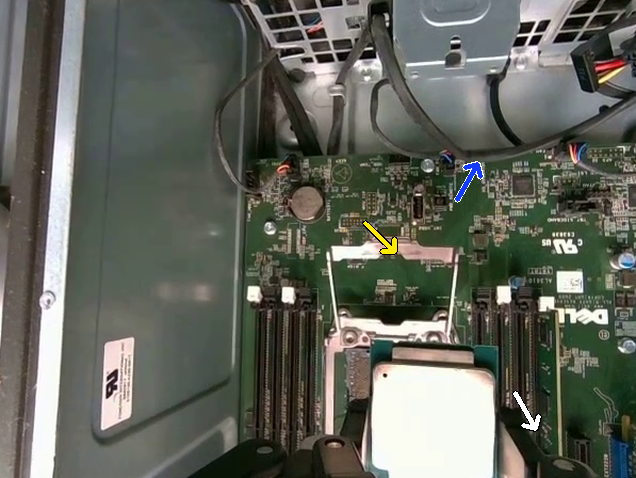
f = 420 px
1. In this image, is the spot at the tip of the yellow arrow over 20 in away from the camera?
no
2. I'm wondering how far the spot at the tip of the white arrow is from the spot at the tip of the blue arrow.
roughly 5.7 in
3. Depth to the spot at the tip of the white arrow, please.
roughly 8.4 in
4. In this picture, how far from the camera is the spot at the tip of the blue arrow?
roughly 9.4 in
